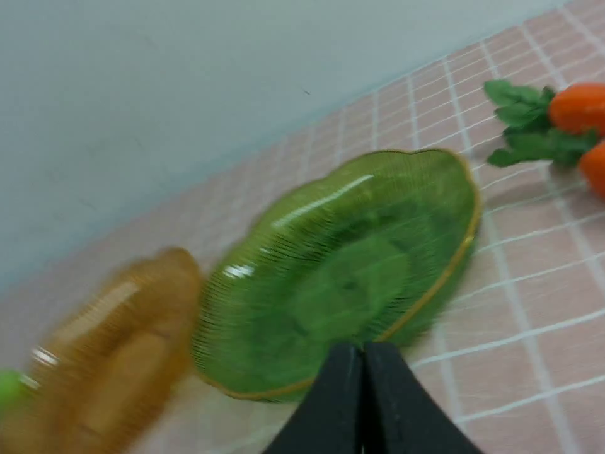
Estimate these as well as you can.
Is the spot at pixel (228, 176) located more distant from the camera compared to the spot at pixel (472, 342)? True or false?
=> true
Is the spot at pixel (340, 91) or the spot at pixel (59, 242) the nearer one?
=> the spot at pixel (340, 91)
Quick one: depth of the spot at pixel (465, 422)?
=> 28.9cm
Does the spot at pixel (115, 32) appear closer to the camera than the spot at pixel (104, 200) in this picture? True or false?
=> true
